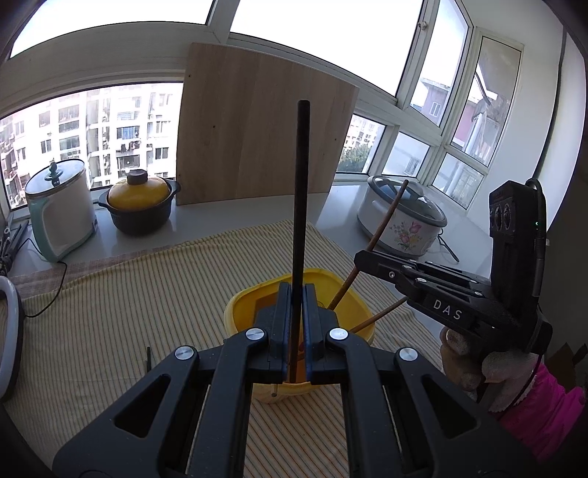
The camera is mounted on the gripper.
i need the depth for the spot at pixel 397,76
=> 83.0 cm.
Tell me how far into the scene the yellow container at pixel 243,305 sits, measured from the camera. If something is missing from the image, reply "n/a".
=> 21.8 cm.
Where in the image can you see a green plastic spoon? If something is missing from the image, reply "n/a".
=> n/a
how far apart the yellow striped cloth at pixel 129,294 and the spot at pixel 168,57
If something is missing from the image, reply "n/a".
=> 49.1 cm.
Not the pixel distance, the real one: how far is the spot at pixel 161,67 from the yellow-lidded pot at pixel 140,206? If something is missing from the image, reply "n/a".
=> 31.6 cm.
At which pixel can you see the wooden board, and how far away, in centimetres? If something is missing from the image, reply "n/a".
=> 257,129, 54.7 cm
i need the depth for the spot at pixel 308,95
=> 56.4 cm.
